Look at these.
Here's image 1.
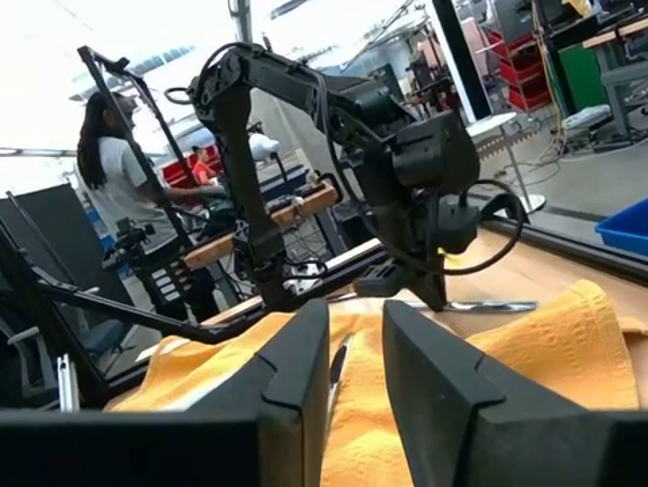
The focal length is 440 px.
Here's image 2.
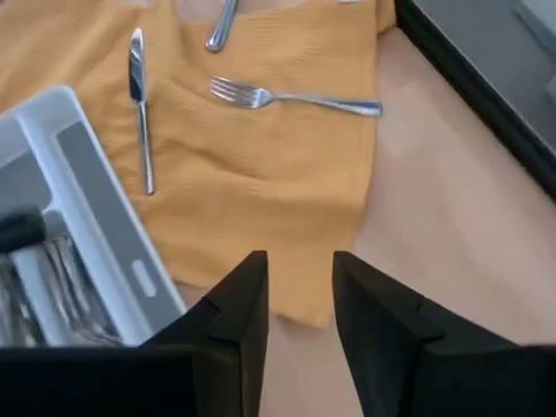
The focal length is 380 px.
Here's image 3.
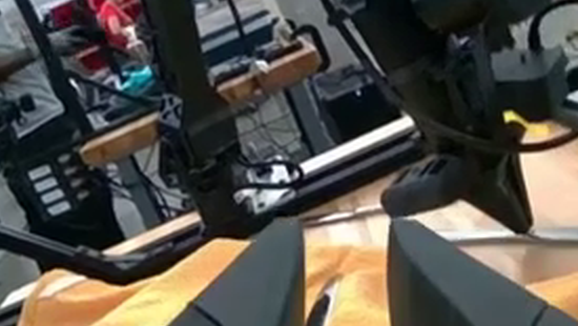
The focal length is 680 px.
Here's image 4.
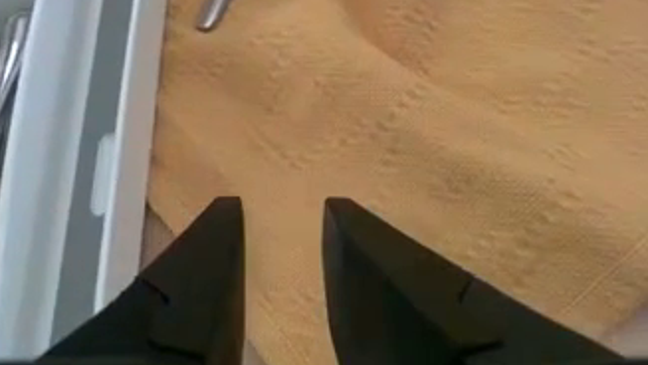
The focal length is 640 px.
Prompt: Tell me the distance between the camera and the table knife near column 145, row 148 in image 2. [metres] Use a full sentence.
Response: Looking through the camera, the table knife near column 145, row 148 in image 2 is about 0.42 m away.

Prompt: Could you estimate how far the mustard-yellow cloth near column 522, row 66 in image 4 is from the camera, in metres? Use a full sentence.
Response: The camera is separated from the mustard-yellow cloth near column 522, row 66 in image 4 by 0.28 m.

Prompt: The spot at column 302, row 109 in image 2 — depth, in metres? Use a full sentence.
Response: The image puts the spot at column 302, row 109 in image 2 at a depth of 0.42 m.

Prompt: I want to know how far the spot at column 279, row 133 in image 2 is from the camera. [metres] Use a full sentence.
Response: The depth at the spot at column 279, row 133 in image 2 is 0.41 m.

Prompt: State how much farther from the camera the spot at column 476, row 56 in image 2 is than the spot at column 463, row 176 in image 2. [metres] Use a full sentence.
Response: The depth gap between the spot at column 463, row 176 in image 2 and the farther spot at column 476, row 56 in image 2 is 1.01 m.

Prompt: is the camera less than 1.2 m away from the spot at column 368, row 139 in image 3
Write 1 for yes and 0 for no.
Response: 1

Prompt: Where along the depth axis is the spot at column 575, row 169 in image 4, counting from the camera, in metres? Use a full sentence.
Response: The estimated depth of the spot at column 575, row 169 in image 4 from the camera is 0.25 m.

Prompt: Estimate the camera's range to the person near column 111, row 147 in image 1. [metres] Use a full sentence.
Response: From where the picture was taken, the person near column 111, row 147 in image 1 is about 2.25 m away.

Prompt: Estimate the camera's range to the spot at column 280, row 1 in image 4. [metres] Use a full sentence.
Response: The spot at column 280, row 1 in image 4 is at a depth of 0.32 m.

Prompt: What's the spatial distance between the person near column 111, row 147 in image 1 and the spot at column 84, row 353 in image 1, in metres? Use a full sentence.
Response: Measured point to point, the person near column 111, row 147 in image 1 and the spot at column 84, row 353 in image 1 are 1.77 m apart.

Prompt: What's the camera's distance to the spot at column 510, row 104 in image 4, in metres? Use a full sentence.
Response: From the look of it, the spot at column 510, row 104 in image 4 is 0.28 m from the camera.

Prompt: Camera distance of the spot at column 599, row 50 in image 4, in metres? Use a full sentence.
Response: Looking through the camera, the spot at column 599, row 50 in image 4 is about 0.28 m away.

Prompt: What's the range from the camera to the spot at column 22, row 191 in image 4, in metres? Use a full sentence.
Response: The camera sees the spot at column 22, row 191 in image 4 at a depth of 0.28 m.

